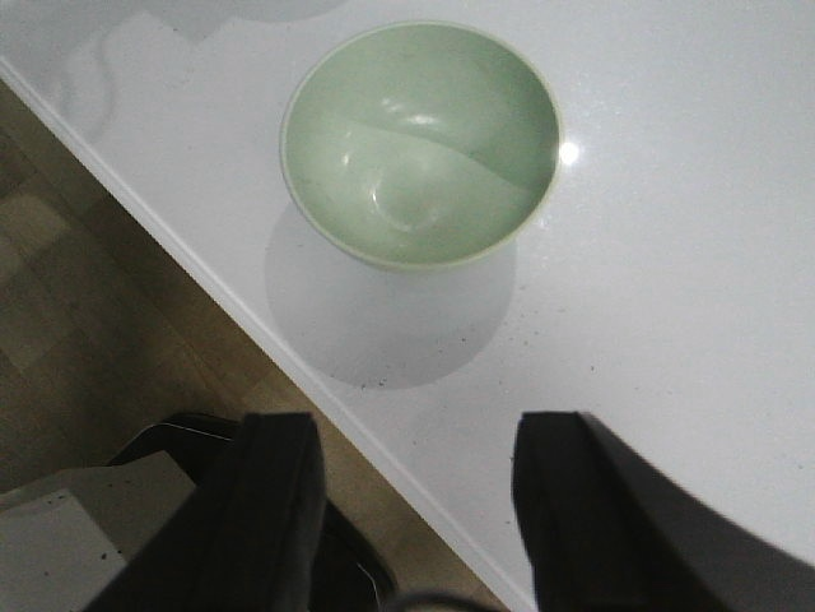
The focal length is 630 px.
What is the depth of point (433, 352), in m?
0.33
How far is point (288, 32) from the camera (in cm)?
39.4
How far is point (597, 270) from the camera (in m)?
0.34
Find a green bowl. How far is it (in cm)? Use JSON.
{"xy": [420, 139], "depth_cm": 35.7}
